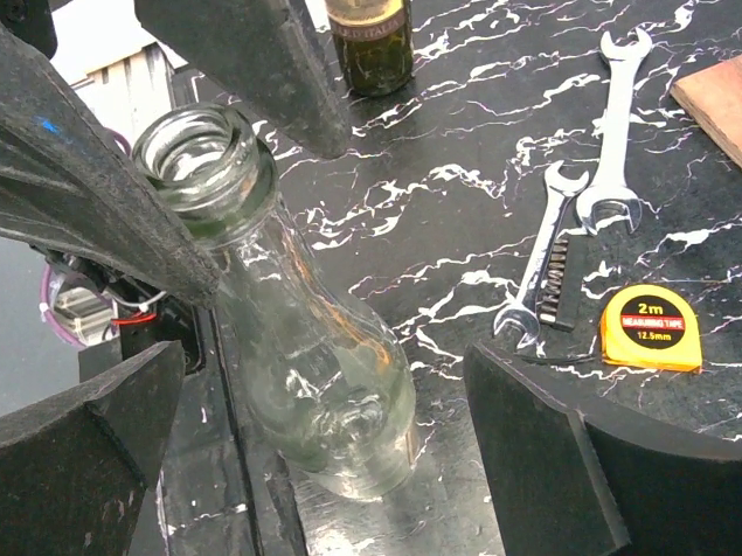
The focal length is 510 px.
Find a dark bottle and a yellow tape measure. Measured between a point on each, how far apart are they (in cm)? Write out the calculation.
Dark bottle: at (374, 55), depth ≈ 45.7 cm
Yellow tape measure: at (650, 332), depth ≈ 33.8 cm
Offset across the image ≈ 29.7 cm
Depth offset = 45.7 - 33.8 = 11.9 cm
Straight-line distance = √(offset across the image² + depth offset²) = √(29.7² + 11.9²) = 32.0 cm
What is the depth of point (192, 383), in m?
0.419
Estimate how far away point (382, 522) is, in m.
0.341
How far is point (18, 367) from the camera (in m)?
0.459
